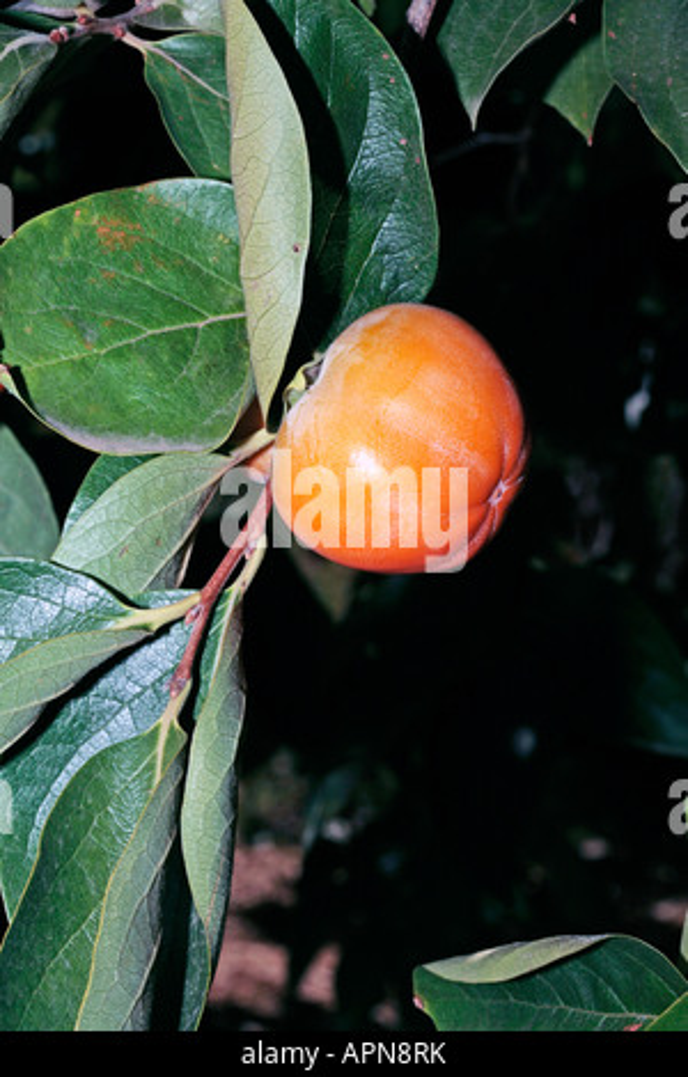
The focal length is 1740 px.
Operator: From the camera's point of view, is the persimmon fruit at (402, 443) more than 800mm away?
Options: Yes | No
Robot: No
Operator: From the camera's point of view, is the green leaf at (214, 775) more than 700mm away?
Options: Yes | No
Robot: No
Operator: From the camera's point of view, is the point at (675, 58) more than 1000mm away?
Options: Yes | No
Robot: No
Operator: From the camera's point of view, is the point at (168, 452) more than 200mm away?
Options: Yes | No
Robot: Yes
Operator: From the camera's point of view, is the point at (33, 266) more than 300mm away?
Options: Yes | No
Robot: Yes
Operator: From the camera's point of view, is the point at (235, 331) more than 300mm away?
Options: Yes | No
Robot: Yes
